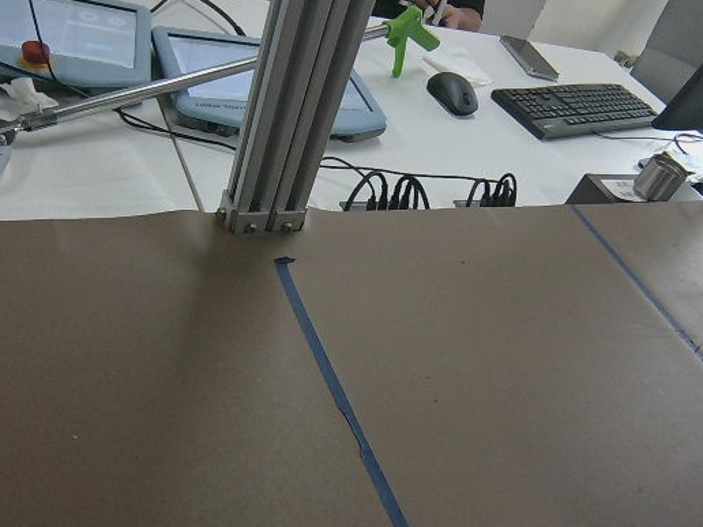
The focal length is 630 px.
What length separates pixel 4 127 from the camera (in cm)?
66.2

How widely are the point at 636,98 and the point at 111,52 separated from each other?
110.5 cm

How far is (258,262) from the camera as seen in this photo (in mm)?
519

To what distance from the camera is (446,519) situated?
403mm

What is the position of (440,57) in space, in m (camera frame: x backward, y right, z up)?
(-1.230, 0.173, 0.397)

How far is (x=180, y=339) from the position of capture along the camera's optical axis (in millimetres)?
440

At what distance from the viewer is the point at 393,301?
53.7 cm

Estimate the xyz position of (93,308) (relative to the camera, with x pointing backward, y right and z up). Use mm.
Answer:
(-437, -175, -31)

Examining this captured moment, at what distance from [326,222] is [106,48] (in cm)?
43.3

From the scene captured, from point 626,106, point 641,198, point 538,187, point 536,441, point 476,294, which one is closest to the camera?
point 536,441

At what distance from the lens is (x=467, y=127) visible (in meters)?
1.054

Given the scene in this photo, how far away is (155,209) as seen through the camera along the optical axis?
0.675 meters

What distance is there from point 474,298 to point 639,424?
0.571 feet

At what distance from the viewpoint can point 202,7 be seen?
1.035 m

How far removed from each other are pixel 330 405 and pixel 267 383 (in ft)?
0.151

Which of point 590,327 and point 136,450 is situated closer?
point 136,450

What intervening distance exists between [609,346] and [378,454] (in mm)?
283

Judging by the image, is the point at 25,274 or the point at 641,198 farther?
the point at 641,198

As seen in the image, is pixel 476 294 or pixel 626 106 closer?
pixel 476 294

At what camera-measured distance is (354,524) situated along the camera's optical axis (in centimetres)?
38.2

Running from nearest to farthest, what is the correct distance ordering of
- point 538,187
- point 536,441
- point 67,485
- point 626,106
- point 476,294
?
point 67,485
point 536,441
point 476,294
point 538,187
point 626,106

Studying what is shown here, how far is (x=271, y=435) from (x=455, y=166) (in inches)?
24.81

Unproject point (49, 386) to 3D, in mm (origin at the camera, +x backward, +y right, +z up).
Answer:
(-386, -182, -74)
